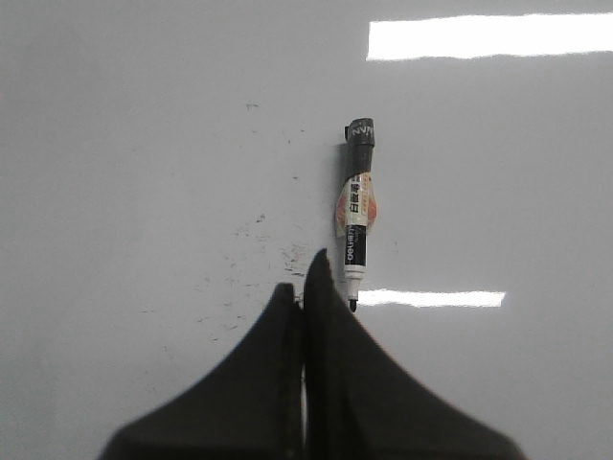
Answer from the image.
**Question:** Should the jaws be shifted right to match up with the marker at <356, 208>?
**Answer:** yes

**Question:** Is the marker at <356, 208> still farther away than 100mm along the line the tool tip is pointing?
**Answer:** yes

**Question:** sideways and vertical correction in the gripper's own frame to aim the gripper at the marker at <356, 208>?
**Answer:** right by 38mm; down by 41mm

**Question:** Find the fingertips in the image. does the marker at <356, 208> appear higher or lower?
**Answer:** higher

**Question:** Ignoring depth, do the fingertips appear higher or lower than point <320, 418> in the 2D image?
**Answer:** higher

